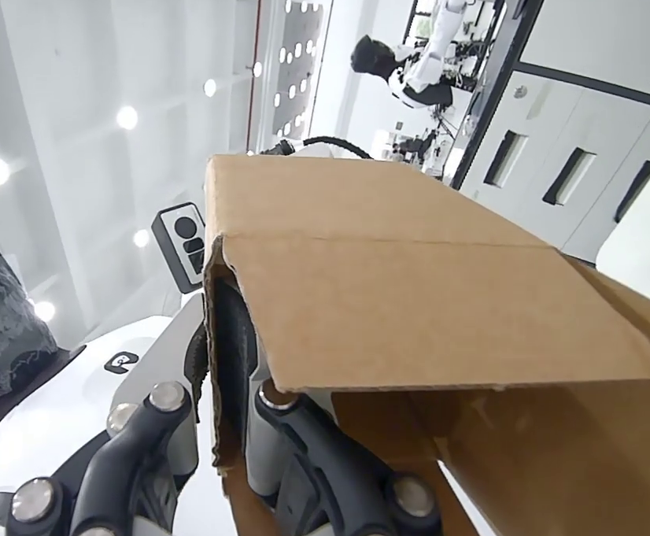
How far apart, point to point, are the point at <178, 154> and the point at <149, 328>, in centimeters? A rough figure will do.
534 centimeters.
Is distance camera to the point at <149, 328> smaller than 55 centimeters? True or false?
True.
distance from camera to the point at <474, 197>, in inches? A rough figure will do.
39 inches.
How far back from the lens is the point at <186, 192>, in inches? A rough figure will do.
218 inches.
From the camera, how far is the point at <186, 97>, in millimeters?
4976 millimeters.
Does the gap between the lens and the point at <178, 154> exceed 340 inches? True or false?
False.
